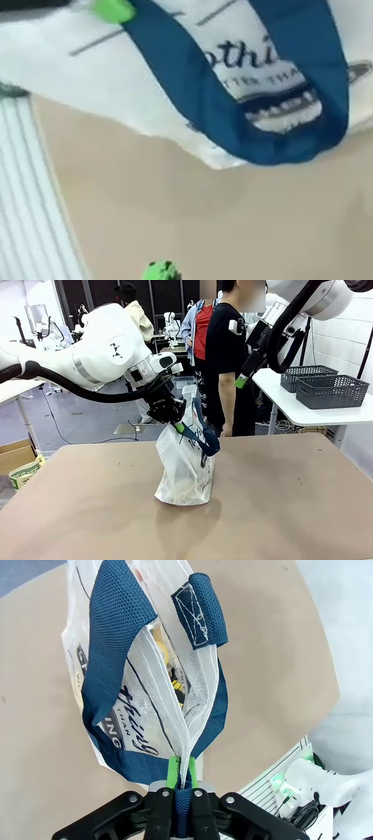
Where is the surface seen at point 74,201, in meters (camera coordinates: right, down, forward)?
(-0.132, 0.070, 0.578)

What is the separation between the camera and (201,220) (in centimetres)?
51.5

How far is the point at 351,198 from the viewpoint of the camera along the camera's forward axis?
0.459 m

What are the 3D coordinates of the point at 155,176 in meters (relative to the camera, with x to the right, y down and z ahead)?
(-0.034, 0.038, 0.541)

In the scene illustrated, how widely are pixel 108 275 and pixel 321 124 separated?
32.2 cm

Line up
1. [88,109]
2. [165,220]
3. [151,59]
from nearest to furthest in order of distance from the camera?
[151,59] < [88,109] < [165,220]

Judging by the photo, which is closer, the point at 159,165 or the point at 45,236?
the point at 159,165

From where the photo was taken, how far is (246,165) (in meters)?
0.504

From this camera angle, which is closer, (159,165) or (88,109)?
(88,109)

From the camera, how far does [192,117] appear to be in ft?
1.118

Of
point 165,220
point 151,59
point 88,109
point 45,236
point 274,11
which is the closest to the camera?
point 274,11

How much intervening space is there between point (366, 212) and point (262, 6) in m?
0.270

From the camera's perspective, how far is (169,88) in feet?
1.087

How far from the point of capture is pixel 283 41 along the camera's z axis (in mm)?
282

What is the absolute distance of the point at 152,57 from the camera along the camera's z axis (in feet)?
1.045

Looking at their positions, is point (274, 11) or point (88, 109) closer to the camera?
point (274, 11)

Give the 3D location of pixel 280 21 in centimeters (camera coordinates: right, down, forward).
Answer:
(5.1, -6.6, 27.1)

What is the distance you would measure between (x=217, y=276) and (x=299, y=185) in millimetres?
125

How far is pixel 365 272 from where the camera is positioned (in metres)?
0.445

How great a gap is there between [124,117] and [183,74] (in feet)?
0.363

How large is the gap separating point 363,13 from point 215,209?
10.50 inches

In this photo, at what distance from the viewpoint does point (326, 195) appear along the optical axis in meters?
0.468

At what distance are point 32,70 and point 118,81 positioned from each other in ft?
0.223
